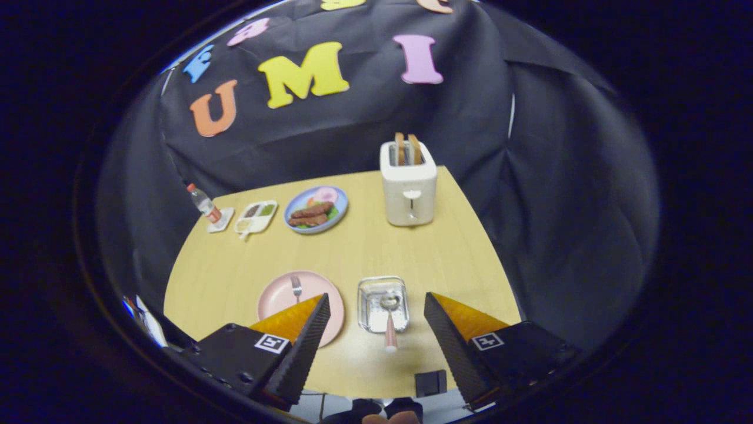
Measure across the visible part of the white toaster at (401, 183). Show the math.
Real span ≈ 11.3 cm
Edge pixels: (383, 183), (435, 183)
Span in the image = 435 - 383 = 52 px
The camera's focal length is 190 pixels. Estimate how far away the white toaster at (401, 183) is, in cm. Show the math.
Depth = focal length * real span / span in the image = 190 * 11.3 / 52 = 41.3 cm
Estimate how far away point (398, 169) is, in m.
0.41
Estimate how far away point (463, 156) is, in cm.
78.2
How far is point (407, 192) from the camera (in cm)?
40.2
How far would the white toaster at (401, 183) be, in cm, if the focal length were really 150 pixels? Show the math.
Depth = focal length * real span / span in the image = 150 * 11.3 / 52 = 32.6 cm
